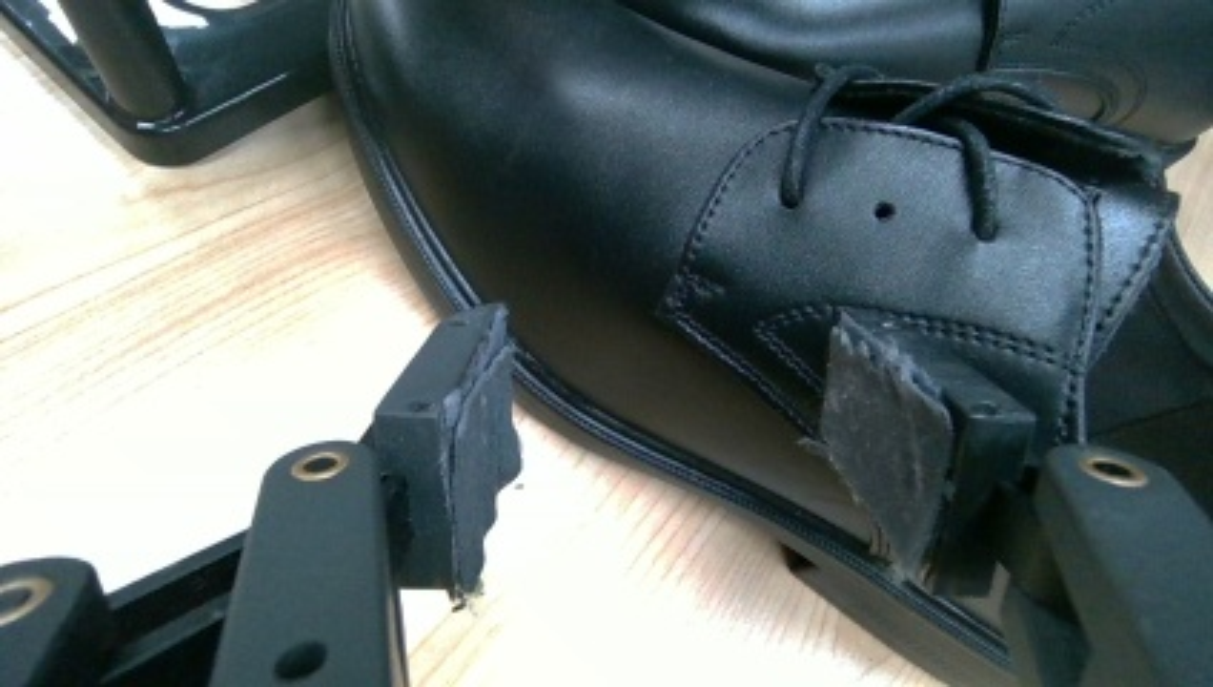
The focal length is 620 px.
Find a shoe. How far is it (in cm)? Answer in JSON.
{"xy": [725, 221], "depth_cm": 12.6}
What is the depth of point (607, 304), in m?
0.141
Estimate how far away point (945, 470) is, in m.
0.072
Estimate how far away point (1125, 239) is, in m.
0.105
